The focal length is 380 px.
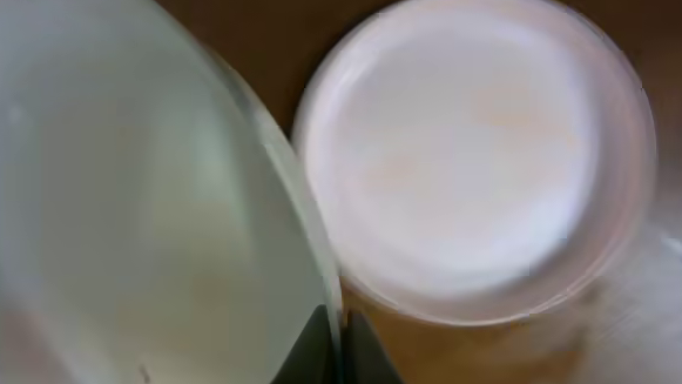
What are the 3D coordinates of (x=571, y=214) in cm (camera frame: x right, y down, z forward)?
(13.4, 1.3, 22.2)

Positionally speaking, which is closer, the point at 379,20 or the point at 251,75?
the point at 379,20

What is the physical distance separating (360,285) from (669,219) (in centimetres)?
18.0

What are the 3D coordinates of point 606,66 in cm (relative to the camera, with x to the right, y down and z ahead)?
(15.2, -7.2, 21.5)

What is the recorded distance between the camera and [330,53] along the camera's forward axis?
239 mm

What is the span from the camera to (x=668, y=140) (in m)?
0.21

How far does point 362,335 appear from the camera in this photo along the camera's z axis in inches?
3.00

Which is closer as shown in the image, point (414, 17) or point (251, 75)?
point (414, 17)

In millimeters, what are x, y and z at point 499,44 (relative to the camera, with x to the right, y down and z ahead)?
(93, -87, 223)

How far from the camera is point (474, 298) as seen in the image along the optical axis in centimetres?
22.7

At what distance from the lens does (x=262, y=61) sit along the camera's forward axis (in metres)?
0.25

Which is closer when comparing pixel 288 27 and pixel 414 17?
pixel 414 17

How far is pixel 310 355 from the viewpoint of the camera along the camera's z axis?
68mm

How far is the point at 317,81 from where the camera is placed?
9.28 inches

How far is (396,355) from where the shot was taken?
0.24m

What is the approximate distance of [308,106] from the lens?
0.23 metres

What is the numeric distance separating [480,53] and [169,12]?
21.0 centimetres

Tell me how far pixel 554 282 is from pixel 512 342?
4.4cm

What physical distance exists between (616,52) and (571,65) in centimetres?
2.6

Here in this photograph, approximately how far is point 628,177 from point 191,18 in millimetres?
292

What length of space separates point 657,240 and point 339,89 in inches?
7.95
